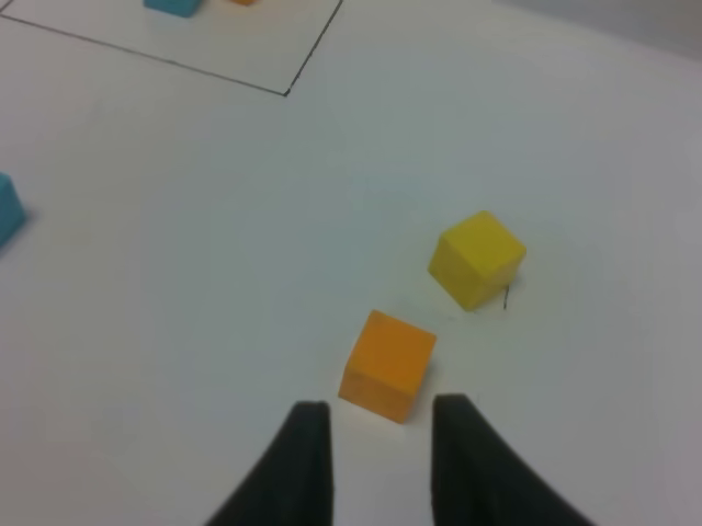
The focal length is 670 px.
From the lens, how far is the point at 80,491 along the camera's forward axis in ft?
1.099

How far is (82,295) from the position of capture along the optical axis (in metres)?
0.403

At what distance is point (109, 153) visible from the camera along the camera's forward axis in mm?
474

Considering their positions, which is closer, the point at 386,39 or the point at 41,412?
the point at 41,412

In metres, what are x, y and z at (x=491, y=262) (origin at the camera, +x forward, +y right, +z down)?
(0.410, 0.085, -0.001)

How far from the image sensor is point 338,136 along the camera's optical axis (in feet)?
1.704

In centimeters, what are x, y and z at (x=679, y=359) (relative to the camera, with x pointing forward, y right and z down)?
(43.6, 21.1, 6.2)

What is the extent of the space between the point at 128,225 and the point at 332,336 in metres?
0.154

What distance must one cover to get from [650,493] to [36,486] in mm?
327

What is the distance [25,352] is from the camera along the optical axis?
37.5 centimetres

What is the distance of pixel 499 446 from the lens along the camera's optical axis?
3.83 inches

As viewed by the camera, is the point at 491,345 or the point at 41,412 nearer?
the point at 41,412

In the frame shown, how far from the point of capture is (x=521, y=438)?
0.387 m

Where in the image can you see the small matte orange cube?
(386, 365)

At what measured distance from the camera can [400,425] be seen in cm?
38.1

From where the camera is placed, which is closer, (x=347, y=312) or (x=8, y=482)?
(x=8, y=482)

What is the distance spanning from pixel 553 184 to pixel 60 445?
38.4cm

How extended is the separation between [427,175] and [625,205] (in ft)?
0.508
